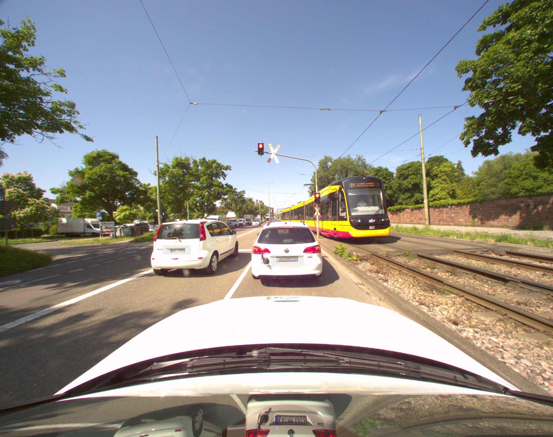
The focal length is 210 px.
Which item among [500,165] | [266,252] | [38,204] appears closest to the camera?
[266,252]

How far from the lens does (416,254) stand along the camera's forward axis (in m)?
7.39

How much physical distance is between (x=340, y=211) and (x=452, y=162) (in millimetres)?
78002

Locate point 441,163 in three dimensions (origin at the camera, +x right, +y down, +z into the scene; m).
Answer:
(62.07, -20.52, 79.88)

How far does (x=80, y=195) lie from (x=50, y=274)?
18843 mm

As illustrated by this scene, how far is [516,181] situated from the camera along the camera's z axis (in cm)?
5021

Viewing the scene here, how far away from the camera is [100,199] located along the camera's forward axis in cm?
2339

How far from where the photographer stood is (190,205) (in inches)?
1179

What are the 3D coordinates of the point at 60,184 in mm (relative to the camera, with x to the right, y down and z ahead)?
(-21635, -3196, 20337)

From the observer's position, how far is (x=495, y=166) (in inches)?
2353

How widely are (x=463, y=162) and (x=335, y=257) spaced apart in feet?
305

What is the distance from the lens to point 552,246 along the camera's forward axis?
6800 millimetres

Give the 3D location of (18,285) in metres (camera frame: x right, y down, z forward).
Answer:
(-7.20, 1.85, 5.69)

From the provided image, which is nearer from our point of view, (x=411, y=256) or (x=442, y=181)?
(x=411, y=256)

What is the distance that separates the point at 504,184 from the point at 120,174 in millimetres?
86925

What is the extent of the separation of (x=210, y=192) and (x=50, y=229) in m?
34.5

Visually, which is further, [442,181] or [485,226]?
[442,181]

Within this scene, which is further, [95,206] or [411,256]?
[95,206]

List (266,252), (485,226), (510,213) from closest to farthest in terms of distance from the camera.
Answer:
1. (266,252)
2. (510,213)
3. (485,226)

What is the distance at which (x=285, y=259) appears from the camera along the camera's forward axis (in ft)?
15.4

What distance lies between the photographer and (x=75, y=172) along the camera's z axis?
20.3 metres

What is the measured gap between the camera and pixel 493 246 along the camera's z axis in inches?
313

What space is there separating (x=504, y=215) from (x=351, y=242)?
37.8ft
